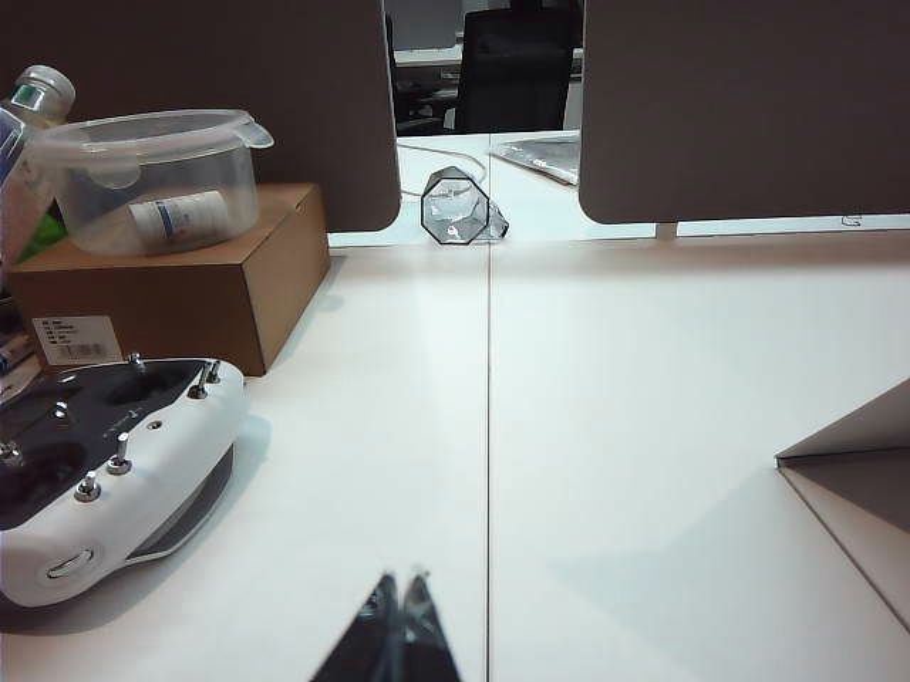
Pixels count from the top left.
**What is the depth gap between the gripper fingertips and the white remote controller at (108, 469), along the approach direction only?**
159 mm.

**Work out how far left or right the white remote controller at (108, 469) is from the claw.**
Left by 152 mm.

**how much left or right till im lined up with the tub at (150, 179)**
Left by 214 mm.

**Give the horizontal offset in the image from the fingertips to the small labelled bottle at (179, 220).**
Left by 201 mm.

**How far forward of the tool tip is the small labelled bottle at (179, 220), along the tool axis?**
383 mm.

